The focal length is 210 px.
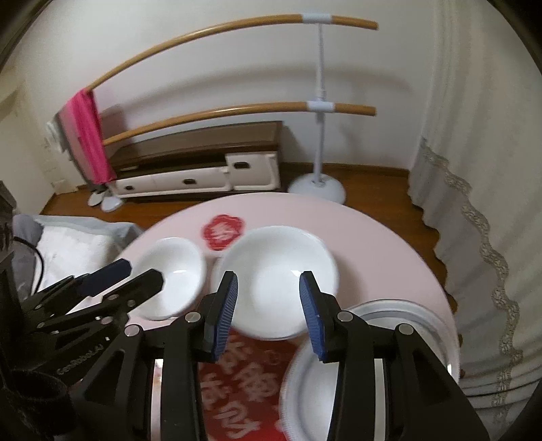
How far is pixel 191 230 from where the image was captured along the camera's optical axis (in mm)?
351

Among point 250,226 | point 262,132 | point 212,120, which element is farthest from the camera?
point 212,120

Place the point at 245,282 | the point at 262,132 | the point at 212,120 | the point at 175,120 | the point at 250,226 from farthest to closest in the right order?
the point at 212,120 > the point at 262,132 > the point at 175,120 > the point at 250,226 > the point at 245,282

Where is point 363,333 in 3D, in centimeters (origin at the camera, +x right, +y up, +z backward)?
(3.7, -4.2, -6.5)

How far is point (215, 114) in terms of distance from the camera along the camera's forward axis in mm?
958

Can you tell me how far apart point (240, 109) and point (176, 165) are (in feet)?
1.956

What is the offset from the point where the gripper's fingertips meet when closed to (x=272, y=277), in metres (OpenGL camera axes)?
(0.006, -0.025, -0.101)

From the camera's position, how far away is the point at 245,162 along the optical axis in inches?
45.58

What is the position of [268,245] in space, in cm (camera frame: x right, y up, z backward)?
(0.3, -2.6, -23.7)

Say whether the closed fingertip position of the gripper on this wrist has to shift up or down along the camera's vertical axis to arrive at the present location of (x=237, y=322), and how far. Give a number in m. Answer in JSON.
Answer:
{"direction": "down", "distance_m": 0.057}

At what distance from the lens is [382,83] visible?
940 mm

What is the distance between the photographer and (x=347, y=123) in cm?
122.7

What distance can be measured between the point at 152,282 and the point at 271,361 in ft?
0.523

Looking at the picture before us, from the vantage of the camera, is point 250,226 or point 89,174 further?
point 89,174

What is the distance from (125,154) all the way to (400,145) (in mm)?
2126

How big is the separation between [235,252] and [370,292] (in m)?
0.177

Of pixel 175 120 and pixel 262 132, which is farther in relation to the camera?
pixel 262 132

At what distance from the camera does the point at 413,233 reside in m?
1.047

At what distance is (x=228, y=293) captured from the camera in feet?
0.321

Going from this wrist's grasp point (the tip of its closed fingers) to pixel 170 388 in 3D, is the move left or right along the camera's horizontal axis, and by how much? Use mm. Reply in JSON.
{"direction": "left", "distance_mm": 29}

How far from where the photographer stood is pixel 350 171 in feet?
4.840

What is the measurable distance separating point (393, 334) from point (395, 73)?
1.456 meters

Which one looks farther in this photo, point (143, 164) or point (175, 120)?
point (143, 164)

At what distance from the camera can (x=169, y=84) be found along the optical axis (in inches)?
43.34

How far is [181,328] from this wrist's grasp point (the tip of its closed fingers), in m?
0.069

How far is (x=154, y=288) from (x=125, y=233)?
75.2 cm

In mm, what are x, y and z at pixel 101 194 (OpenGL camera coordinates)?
(-1684, 288, -1639)
